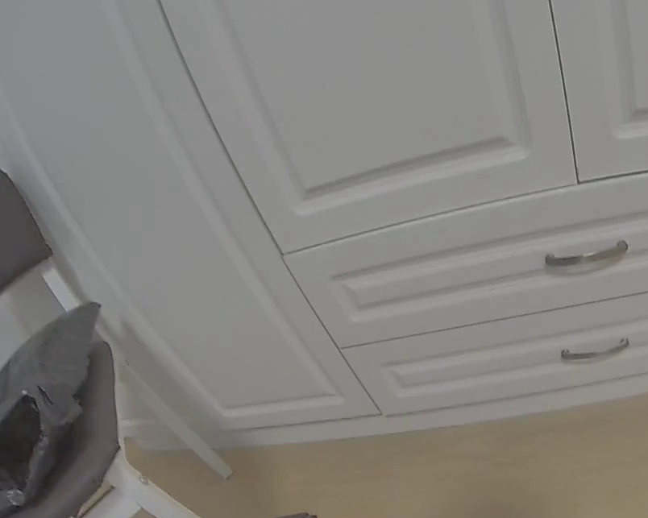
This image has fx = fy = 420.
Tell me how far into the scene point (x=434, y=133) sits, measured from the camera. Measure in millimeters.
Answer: About 449 millimeters.
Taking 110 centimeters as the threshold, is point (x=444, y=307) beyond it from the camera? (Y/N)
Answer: N.
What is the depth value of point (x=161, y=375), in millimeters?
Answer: About 880 millimeters.
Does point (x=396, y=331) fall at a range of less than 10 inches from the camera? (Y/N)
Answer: N.
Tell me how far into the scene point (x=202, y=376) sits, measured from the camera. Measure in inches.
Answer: About 33.1 inches.
